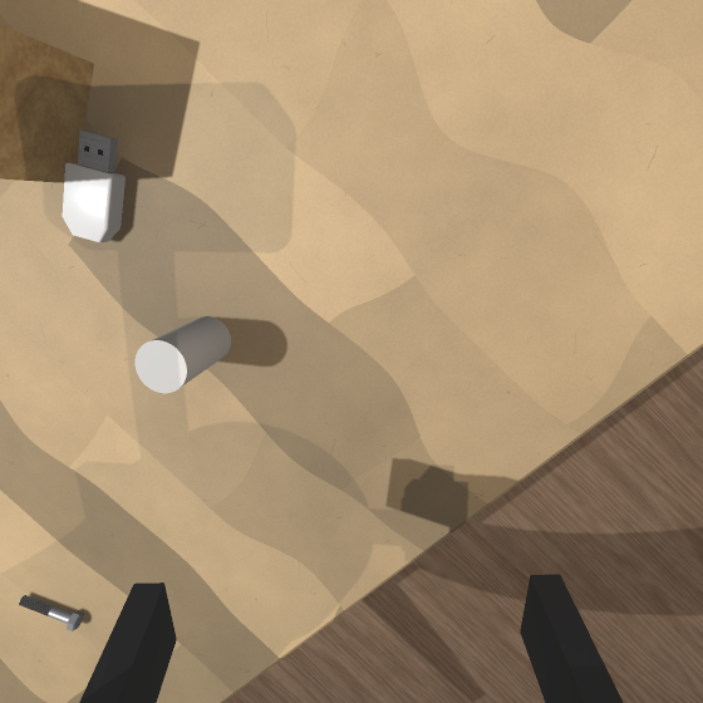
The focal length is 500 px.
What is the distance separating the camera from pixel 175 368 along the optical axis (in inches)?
6.46

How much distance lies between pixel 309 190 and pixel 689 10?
12.5cm

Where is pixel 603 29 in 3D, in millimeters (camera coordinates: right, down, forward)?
(76, -97, 151)

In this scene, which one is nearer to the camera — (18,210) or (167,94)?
(167,94)

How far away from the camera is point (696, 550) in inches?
41.68

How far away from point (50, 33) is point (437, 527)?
235mm

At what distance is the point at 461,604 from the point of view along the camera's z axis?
3.904 ft

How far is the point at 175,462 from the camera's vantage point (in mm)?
219

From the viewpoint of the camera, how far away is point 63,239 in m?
0.198

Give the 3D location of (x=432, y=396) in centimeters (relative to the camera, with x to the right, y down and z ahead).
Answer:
(3.1, 1.7, 19.2)

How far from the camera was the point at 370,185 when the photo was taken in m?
0.174

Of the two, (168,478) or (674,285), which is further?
(168,478)

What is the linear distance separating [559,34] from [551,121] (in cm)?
2.4

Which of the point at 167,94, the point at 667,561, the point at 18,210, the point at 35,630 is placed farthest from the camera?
the point at 667,561

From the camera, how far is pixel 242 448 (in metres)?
0.212

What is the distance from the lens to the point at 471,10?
0.155 m

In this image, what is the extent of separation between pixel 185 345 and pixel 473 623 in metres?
1.269

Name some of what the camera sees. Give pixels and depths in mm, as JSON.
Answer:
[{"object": "cylinder", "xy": [182, 354], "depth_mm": 163}, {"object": "bolt", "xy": [53, 611], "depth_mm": 249}, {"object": "plug", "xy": [93, 190], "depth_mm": 181}]
